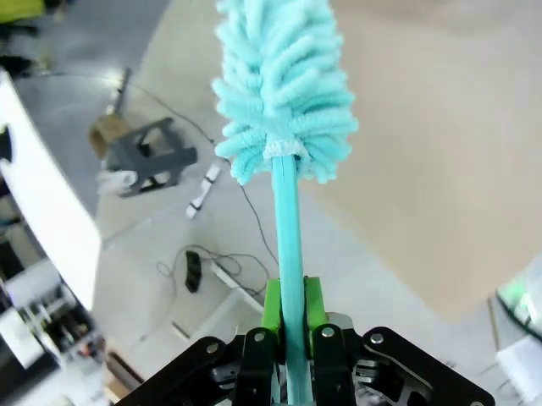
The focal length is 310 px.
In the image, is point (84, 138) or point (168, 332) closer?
point (84, 138)

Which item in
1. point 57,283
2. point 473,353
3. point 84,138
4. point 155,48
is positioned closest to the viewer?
point 473,353

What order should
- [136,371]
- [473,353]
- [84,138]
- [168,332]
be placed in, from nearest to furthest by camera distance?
[136,371] → [473,353] → [84,138] → [168,332]

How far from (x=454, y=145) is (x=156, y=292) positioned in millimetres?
2570

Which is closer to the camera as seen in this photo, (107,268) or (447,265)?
(447,265)

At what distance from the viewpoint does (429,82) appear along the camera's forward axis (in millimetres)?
373

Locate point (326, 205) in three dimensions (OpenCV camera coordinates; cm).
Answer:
(8.8, -0.5, 51.2)

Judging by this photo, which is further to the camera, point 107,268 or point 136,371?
point 107,268

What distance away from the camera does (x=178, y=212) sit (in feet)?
6.460

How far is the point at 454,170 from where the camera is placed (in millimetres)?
401

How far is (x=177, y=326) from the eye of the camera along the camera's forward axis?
251.8 cm

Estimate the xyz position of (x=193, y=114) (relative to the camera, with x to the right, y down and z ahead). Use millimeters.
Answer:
(-460, -533, 1662)

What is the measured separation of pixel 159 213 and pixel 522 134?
4.864 ft

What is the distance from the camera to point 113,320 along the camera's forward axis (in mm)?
3243

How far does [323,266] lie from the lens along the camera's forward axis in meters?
1.591

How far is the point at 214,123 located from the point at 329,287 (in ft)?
3.571

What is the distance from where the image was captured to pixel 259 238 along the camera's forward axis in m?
1.751

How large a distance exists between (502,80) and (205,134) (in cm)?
154.0

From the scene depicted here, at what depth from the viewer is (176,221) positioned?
6.590 ft

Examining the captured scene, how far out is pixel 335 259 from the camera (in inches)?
60.85

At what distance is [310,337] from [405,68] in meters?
0.407

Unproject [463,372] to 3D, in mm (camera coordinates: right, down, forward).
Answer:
(1141, 993, 1415)

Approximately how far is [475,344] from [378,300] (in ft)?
2.138
